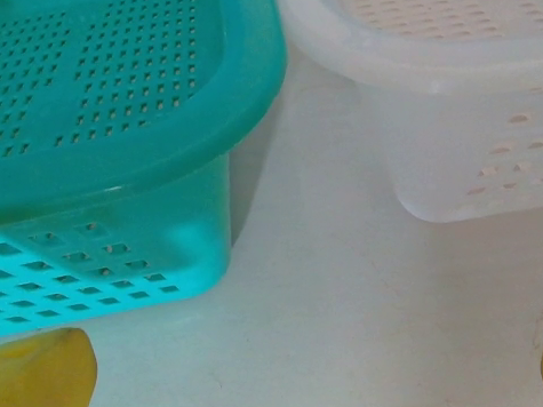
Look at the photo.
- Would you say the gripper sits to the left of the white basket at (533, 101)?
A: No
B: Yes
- B
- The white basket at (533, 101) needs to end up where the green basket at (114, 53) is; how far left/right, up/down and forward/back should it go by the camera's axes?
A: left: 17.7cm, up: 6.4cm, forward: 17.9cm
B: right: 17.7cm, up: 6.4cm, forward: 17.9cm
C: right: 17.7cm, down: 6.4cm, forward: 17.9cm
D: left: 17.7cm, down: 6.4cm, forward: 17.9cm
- A
